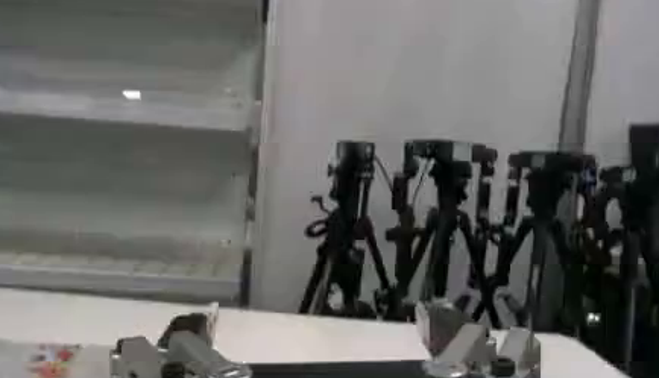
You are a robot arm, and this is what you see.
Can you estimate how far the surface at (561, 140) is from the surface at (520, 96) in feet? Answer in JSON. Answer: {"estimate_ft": 0.7}
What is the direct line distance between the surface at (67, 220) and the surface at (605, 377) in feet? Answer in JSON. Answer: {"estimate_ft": 4.4}
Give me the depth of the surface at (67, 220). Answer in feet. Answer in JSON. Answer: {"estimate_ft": 4.6}
